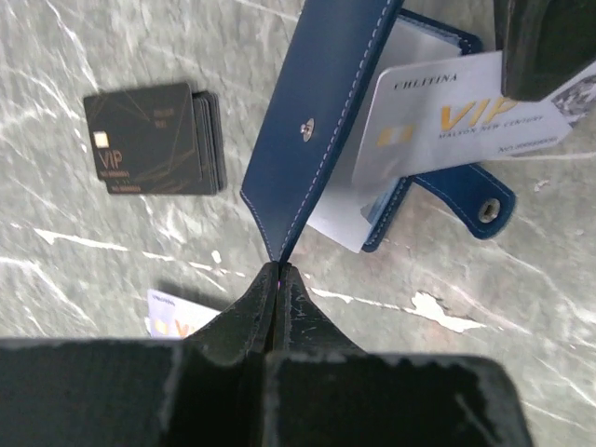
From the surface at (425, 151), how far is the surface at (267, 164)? 6.1 cm
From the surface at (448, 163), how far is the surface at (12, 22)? 30.1 cm
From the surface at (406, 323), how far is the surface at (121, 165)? 19.5 cm
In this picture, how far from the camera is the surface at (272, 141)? 16.2 cm
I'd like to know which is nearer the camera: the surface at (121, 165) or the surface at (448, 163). the surface at (448, 163)
